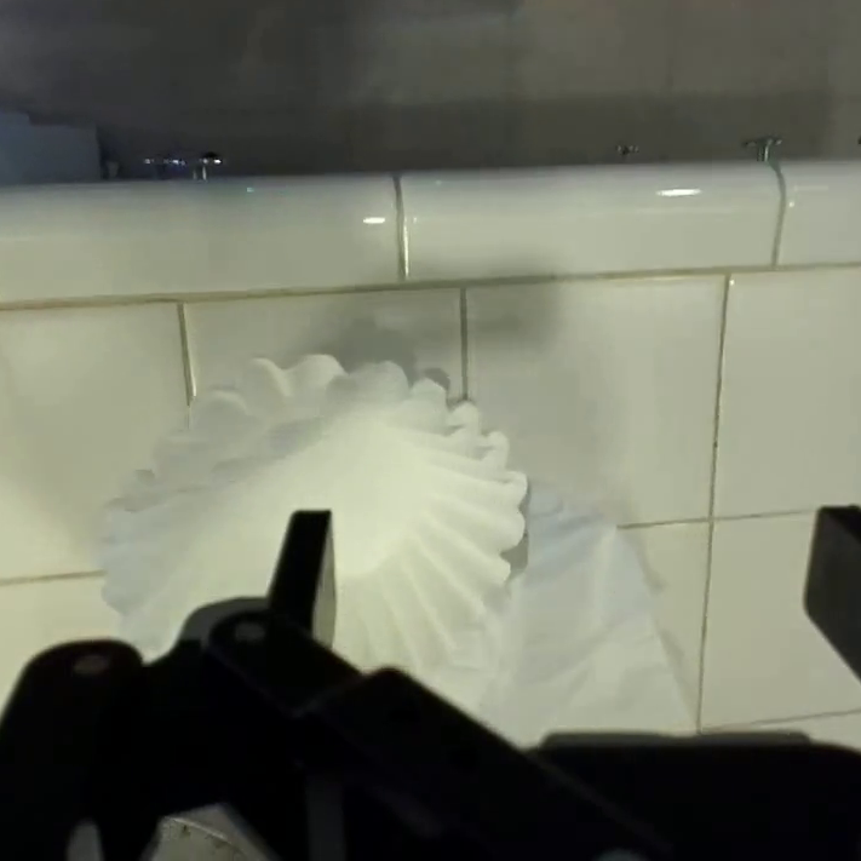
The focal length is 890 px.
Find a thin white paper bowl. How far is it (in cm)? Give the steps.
Pixel: (319, 438)
Edges: (118, 500), (523, 520)
Size in pixels = sqrt((523 - 118)^2 + (520 - 500)^2) = 405 px
Real size ≈ 14.6 cm
Distance from the camera = focal length * real size / size in pixels = 890 * 14.6 / 405 = 32.1 cm
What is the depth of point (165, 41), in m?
1.200
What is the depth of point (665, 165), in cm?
36.5
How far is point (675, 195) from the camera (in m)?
0.360
